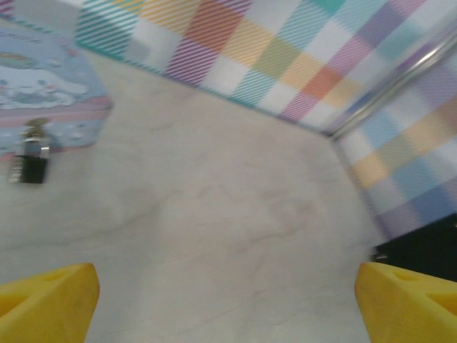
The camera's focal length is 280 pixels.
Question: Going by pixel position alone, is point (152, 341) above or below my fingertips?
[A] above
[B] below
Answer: [B]

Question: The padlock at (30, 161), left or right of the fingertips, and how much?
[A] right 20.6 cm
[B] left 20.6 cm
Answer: [B]

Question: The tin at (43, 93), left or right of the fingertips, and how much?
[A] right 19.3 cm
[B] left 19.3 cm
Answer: [B]

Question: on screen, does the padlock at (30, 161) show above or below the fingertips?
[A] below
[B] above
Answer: [B]

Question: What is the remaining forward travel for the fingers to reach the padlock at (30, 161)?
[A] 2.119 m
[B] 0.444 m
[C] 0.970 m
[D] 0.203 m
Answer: [D]

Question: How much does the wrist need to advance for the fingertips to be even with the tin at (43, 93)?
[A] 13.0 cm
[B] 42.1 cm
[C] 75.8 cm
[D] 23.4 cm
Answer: [D]

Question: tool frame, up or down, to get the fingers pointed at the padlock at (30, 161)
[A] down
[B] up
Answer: [A]

